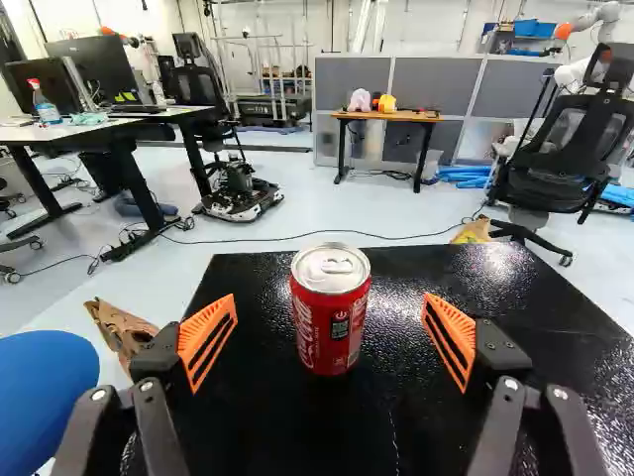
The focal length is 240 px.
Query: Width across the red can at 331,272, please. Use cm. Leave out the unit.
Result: 5.1
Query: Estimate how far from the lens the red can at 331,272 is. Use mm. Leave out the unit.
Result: 162
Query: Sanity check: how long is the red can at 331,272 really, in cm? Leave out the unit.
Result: 11.2
